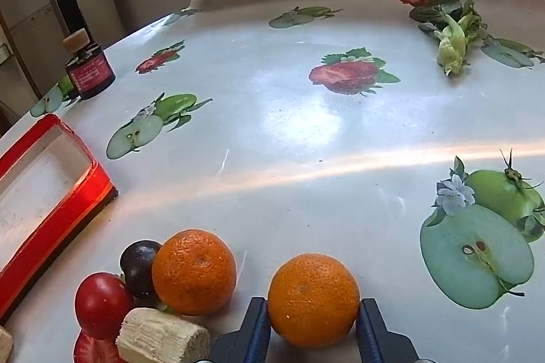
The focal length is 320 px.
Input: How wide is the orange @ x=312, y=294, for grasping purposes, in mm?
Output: 33 mm
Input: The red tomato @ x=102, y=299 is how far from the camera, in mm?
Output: 119 mm
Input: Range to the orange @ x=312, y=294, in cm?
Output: 10.8 cm
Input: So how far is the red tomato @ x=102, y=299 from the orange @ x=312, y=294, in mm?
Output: 94 mm
